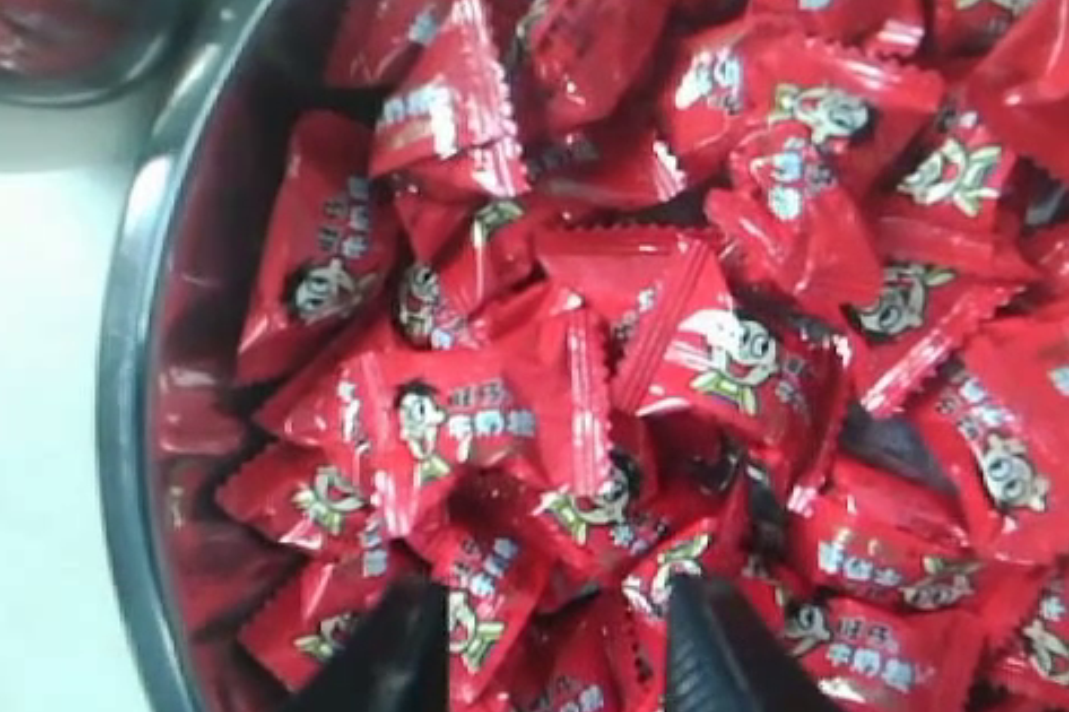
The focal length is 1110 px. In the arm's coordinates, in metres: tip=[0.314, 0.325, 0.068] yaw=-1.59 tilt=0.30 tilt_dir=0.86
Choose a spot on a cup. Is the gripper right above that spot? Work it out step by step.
Cup: pixel (28, 1)
Where the gripper would land: (639, 499)
Error right in the picture: about -0.071 m
Error up in the picture: about 0.070 m
Picture right, in the arm's axes = (cos(yaw), sin(yaw)) = (cos(-1.59), sin(-1.59)) = (-0.019, -1.000)
Picture up, in the arm's axes = (-sin(yaw), cos(yaw)) = (1.000, -0.019)
Move = error right * picture right + error up * picture up = -0.071 * (-0.019, -1.000) + 0.070 * (1.000, -0.019) = (0.071, 0.070) m
Goal = tip + move = (0.314, 0.325) + (0.071, 0.070) = (0.385, 0.395) m
Length of the move = sqrt(0.071^2 + 0.070^2) = 0.100 m
Lined up (within 0.02 m)? 0.100 >= 0.02, so no
